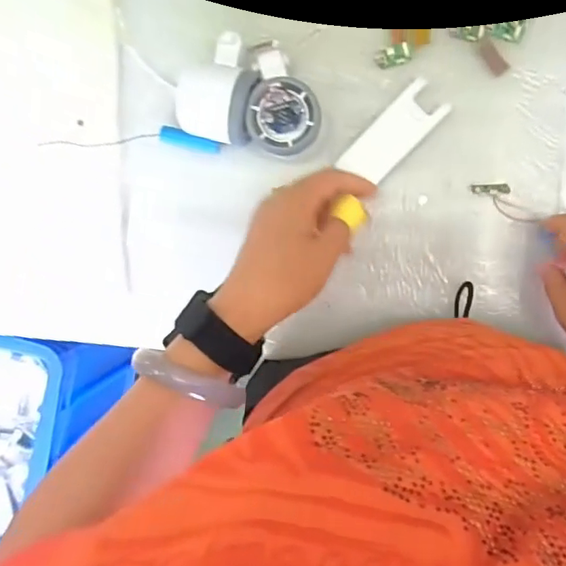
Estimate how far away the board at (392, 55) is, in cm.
45.1
